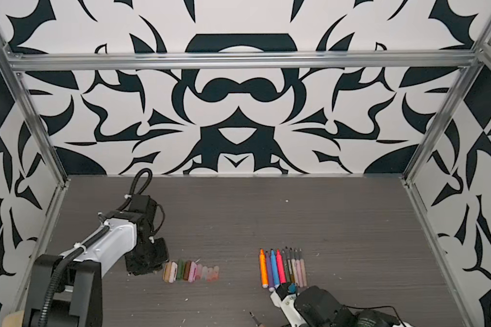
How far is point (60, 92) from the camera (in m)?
1.039
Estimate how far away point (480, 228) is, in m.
0.948
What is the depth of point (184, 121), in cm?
112.2
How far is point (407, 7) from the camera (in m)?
0.865
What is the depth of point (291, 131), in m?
1.146
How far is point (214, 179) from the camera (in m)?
1.259
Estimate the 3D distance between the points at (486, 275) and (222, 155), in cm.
80.5
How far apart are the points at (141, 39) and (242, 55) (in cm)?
25.6
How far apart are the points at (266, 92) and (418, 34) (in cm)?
40.0
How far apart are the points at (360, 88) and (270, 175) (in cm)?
39.0
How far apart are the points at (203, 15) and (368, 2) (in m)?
0.388
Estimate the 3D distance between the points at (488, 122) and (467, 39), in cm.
21.8
